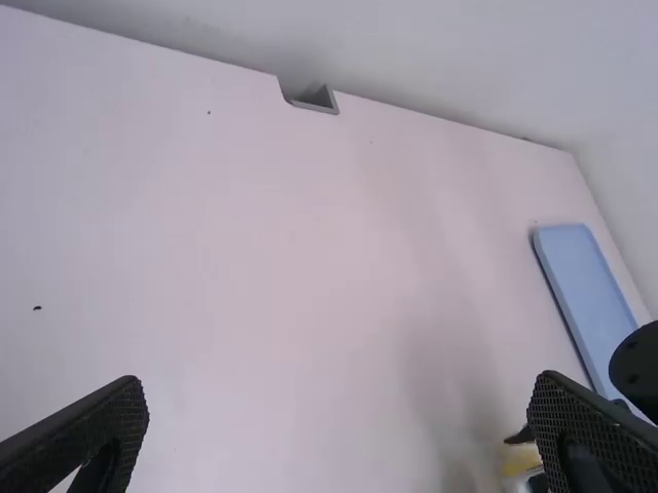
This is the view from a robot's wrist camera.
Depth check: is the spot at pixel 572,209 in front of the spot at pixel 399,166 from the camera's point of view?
no
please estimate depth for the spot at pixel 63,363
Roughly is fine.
Somewhere near 19 centimeters.
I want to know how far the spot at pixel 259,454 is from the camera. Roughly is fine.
23 centimeters from the camera.
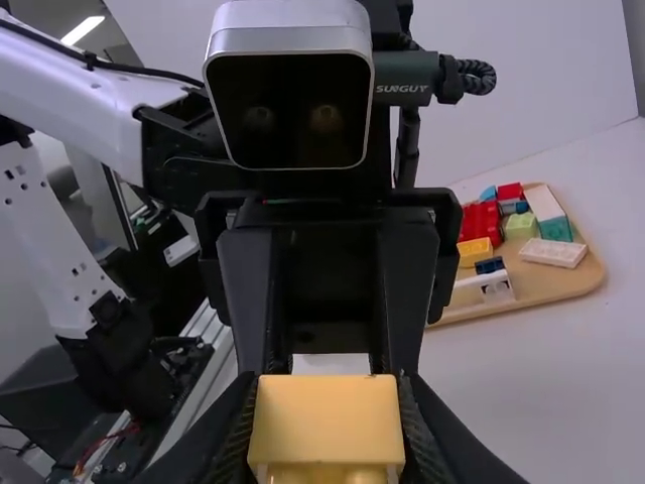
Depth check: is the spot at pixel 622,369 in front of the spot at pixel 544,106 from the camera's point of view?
yes
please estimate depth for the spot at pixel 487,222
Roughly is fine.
Somewhere near 54 centimeters.
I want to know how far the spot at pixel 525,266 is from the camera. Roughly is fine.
47 centimeters from the camera.
